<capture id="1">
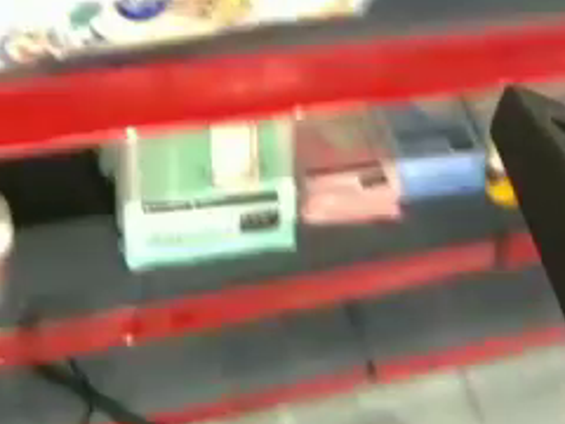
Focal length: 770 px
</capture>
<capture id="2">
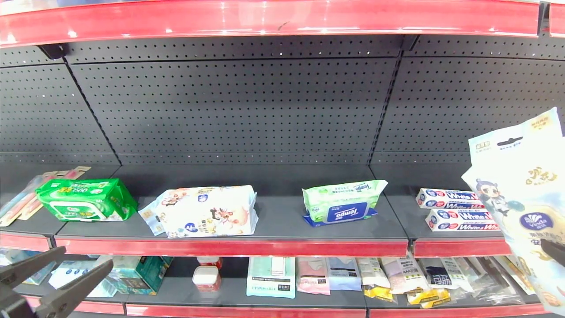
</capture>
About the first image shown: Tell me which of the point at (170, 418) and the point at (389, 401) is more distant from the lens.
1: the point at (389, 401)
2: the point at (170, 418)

1

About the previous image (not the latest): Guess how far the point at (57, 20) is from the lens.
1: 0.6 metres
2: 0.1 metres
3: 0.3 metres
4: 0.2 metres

3

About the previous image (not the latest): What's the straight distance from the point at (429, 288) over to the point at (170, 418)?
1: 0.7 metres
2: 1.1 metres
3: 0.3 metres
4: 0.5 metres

4

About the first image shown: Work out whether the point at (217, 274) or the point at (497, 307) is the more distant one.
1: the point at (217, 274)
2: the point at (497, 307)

2

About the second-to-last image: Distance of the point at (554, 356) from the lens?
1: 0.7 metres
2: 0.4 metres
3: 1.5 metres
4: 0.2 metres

3

